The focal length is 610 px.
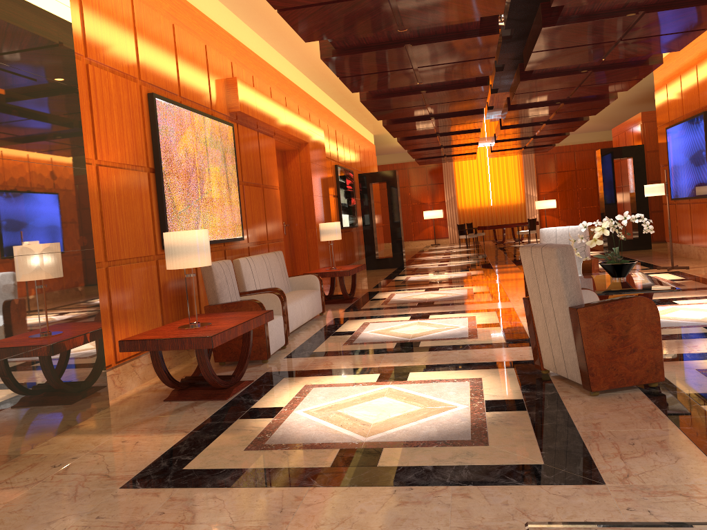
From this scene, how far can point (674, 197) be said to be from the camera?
12064mm

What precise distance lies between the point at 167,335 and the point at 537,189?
23.7 metres

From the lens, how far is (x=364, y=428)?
3607mm

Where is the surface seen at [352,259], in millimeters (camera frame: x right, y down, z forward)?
(-25, 454, 14946)

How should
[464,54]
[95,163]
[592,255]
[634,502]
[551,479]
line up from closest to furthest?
1. [634,502]
2. [551,479]
3. [95,163]
4. [464,54]
5. [592,255]

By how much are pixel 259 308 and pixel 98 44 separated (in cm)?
259

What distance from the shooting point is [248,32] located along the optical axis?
8.80 meters

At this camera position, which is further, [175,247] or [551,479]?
[175,247]

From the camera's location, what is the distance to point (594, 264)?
6801 mm

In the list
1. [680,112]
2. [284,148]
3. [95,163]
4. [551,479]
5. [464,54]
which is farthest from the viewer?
[680,112]

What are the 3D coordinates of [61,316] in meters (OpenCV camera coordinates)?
(-1.98, 0.51, 4.14)

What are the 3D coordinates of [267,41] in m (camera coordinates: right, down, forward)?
(-1.34, -3.11, 9.55)

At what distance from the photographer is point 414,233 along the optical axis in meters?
27.1

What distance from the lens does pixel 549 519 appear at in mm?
2368

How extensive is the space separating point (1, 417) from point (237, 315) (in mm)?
1922

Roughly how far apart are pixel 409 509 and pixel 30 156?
3.20 meters

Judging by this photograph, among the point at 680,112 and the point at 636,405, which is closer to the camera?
the point at 636,405

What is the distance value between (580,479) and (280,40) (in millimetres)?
8339

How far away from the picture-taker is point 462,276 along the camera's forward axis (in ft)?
39.6

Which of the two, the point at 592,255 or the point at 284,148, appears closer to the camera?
the point at 284,148

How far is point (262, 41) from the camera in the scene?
9409 mm

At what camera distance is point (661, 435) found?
10.2ft

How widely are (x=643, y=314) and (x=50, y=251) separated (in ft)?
12.7
